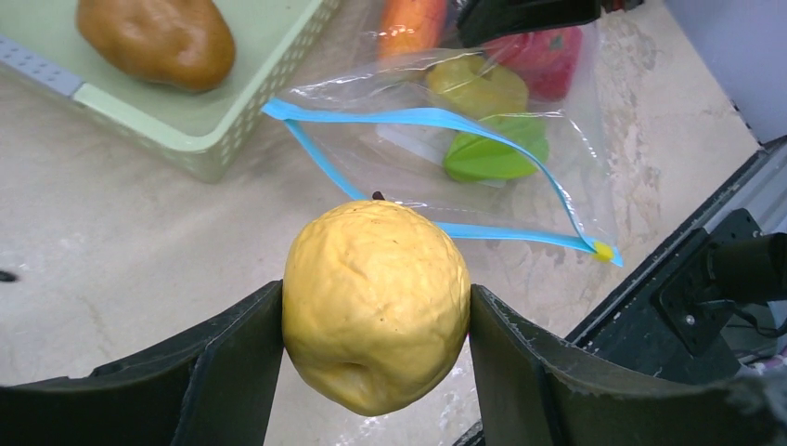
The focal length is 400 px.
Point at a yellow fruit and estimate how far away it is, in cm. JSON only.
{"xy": [376, 308], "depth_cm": 11.4}
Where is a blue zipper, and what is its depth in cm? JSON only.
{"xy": [418, 115], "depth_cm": 21.8}
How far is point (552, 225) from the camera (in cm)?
37.3
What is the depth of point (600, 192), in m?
0.41
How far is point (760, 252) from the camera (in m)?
0.37
